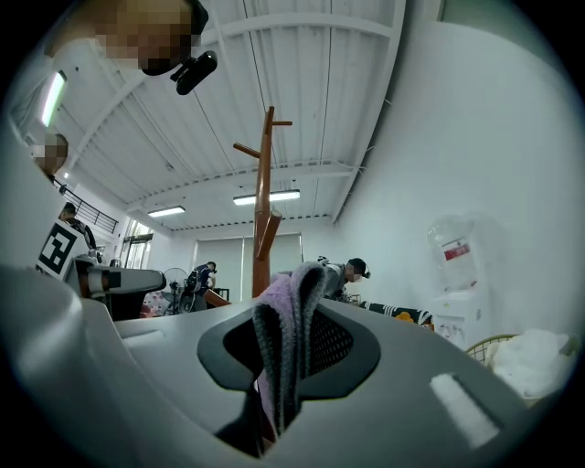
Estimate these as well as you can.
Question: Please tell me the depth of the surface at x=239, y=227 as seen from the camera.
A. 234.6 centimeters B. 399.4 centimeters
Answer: B

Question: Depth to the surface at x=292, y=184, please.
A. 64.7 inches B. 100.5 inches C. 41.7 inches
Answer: B

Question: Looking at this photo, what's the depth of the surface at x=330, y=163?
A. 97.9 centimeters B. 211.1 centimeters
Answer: B

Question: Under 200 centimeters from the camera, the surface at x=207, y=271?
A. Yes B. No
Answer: B

